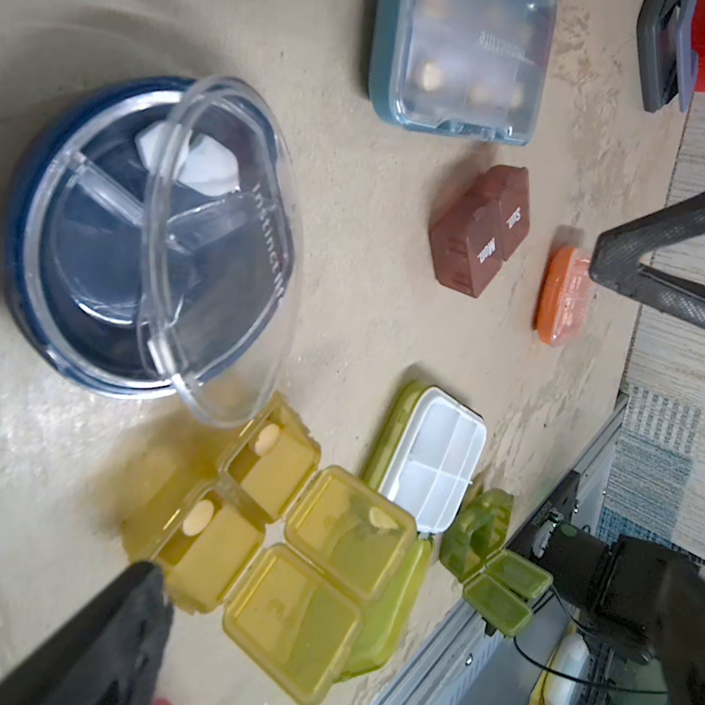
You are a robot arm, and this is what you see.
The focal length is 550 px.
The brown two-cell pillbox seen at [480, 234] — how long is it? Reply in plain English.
The real-world length of the brown two-cell pillbox seen at [480, 234] comes to approximately 2.5 in.

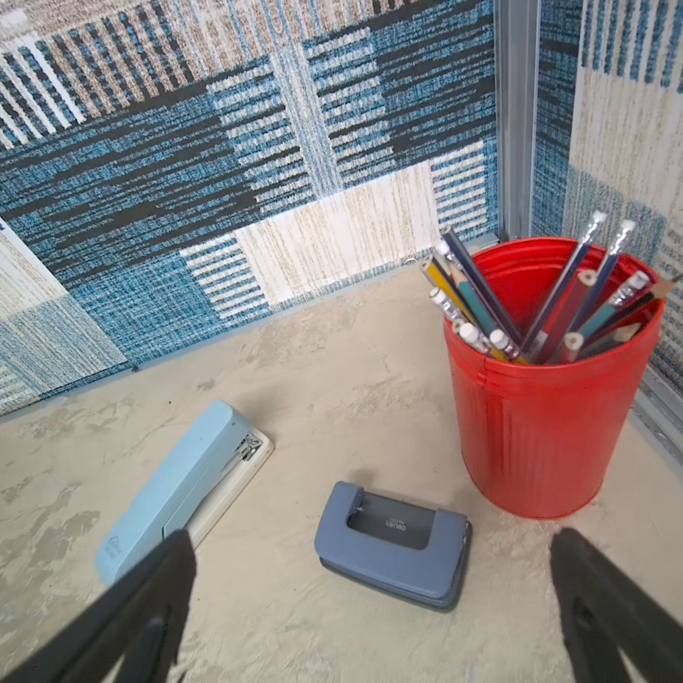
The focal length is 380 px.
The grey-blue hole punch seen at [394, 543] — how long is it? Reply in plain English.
The real-world length of the grey-blue hole punch seen at [394, 543] comes to approximately 4.3 in.

